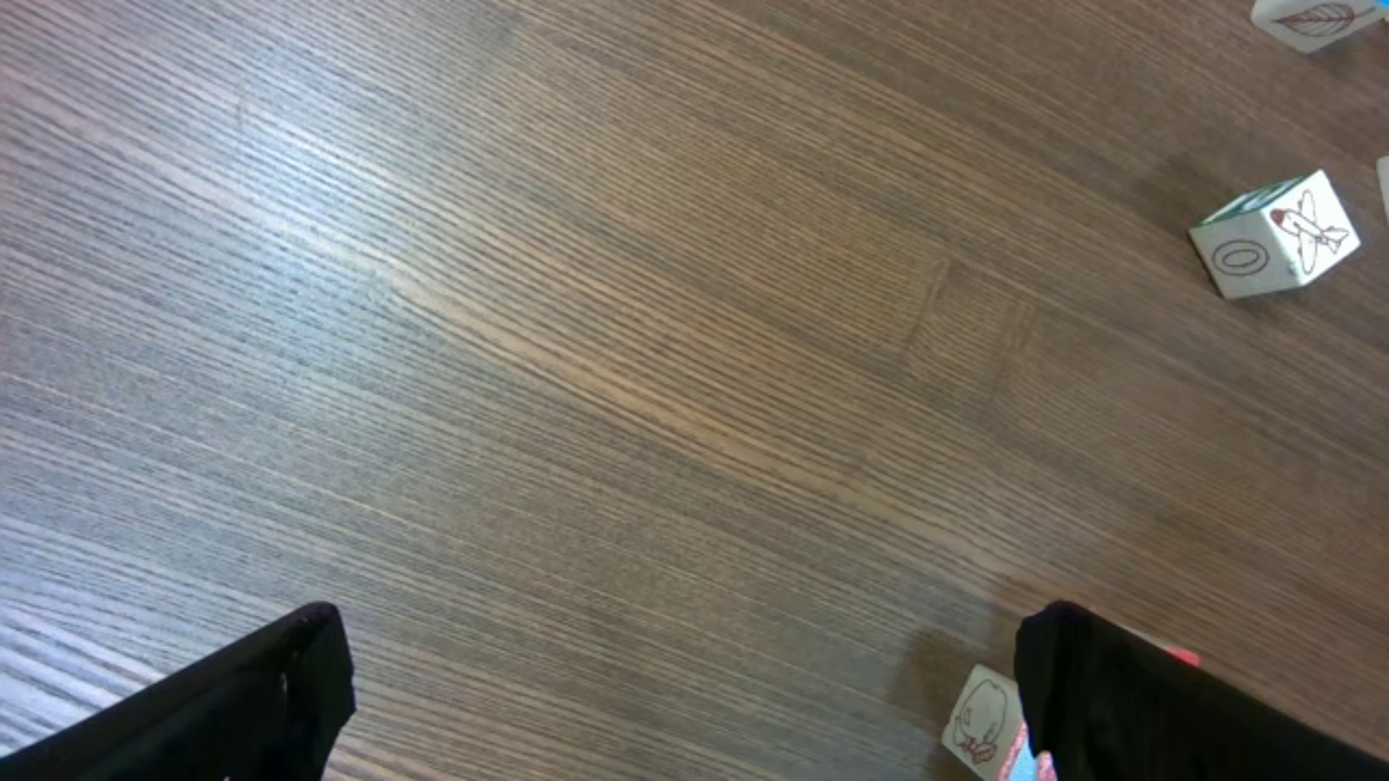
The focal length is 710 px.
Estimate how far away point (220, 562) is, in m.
0.203
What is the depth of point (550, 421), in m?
0.222
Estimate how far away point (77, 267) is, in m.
0.201
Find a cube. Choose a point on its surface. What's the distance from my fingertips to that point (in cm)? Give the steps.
Where the fingertips would meet: pixel (689, 641), depth ~ 9.5 cm
Cube: pixel (1270, 241), depth ~ 23.8 cm
Forward = object depth - fingertip depth = 23.8 - 9.5 = 14.3 cm
Right of the fingertips ~ 19.8 cm
Down from the fingertips ~ -8.5 cm
Straight-line distance = sqrt(forward**2 + right**2 + down**2) = sqrt(14.3**2 + 19.8**2 + (-8.5)**2) = 25.9 cm
